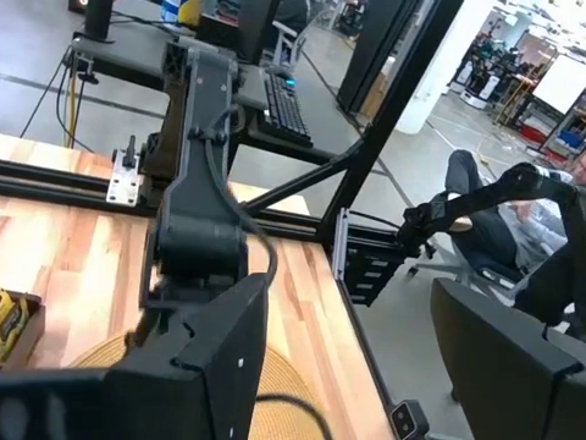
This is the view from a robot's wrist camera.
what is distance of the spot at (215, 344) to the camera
0.07 m
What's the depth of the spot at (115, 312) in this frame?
0.58 m
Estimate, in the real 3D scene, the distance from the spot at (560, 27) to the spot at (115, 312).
5.86 m
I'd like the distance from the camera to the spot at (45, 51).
2.90 m
